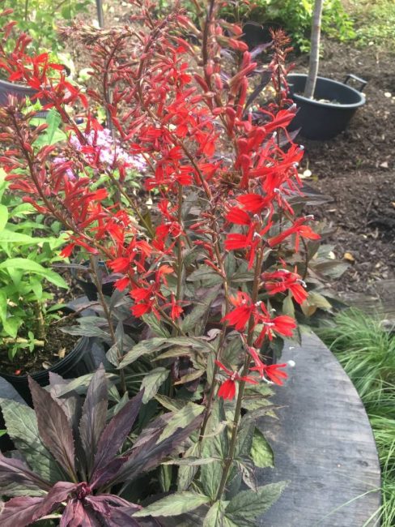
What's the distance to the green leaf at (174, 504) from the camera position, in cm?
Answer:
101.4 cm
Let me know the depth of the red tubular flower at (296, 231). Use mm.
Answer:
876 mm
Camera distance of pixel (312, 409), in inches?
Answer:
52.5 in
